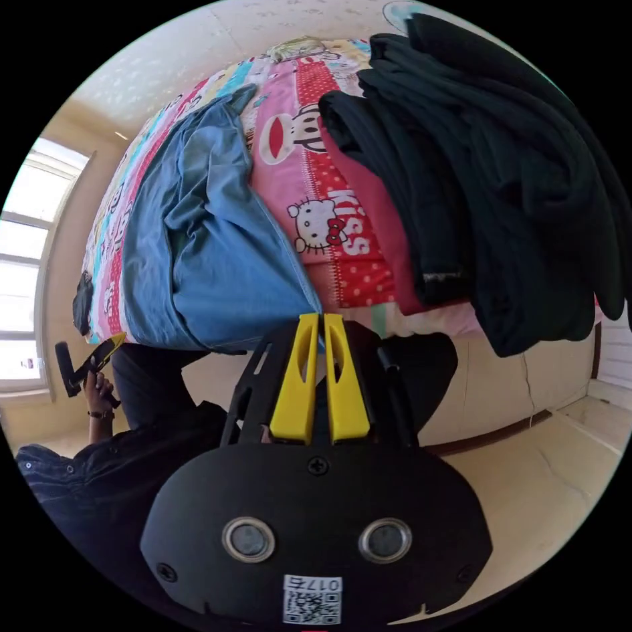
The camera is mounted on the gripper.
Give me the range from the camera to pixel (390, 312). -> approx. 0.215 metres
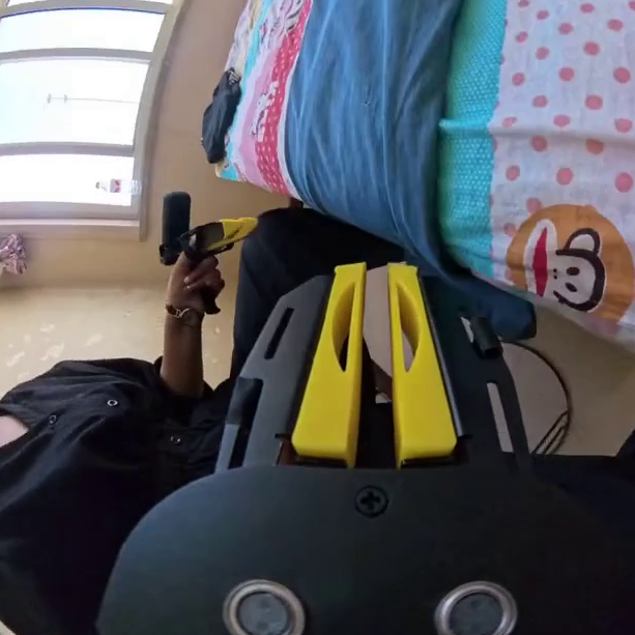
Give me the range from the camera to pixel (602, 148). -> approx. 0.064 metres
